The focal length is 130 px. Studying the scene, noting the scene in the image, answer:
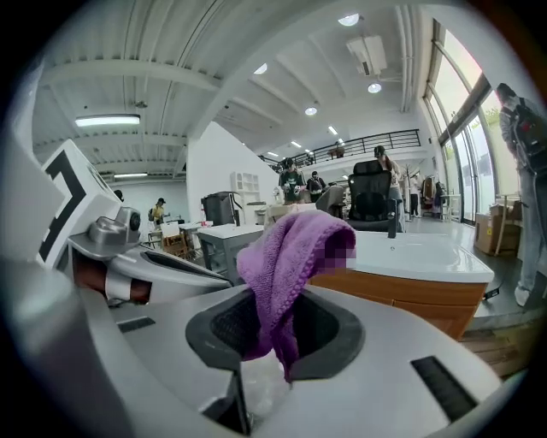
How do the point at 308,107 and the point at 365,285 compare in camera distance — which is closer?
the point at 365,285

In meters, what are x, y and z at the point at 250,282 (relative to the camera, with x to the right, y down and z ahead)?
(-0.019, 0.047, 0.090)

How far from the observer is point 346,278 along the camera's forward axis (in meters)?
0.351

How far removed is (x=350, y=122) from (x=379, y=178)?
5315 millimetres

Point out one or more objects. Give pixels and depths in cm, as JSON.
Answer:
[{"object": "cloth", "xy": [286, 256], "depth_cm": 9.2}]

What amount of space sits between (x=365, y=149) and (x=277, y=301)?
6408mm

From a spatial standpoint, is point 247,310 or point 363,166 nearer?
point 247,310

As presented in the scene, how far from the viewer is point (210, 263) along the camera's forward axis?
140.7 centimetres

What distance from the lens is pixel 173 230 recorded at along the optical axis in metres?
1.673

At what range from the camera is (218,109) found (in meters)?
1.660

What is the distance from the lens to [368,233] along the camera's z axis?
24.04 inches

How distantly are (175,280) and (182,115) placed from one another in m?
3.165

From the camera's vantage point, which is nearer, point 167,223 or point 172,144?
point 167,223

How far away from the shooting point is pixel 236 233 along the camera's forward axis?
1013 millimetres

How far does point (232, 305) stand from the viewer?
6.5 cm

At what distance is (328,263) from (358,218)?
153.9cm

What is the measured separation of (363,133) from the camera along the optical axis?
4241 mm

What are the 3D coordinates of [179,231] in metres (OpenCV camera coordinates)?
(-1.540, 0.182, 1.766)
